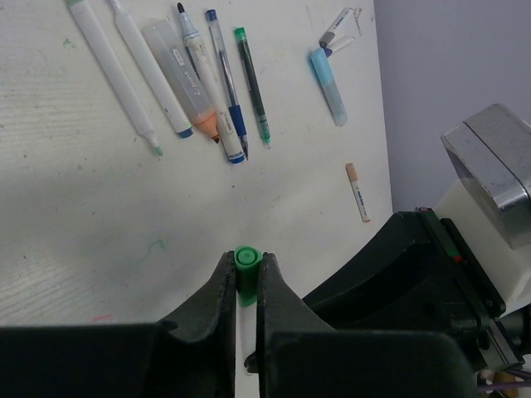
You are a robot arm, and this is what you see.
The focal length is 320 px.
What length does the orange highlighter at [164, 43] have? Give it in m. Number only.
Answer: 0.100
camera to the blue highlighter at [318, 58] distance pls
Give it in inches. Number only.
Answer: 16.3
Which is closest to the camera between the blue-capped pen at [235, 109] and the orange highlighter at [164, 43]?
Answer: orange highlighter
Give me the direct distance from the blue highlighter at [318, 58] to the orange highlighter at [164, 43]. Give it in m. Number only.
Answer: 0.236
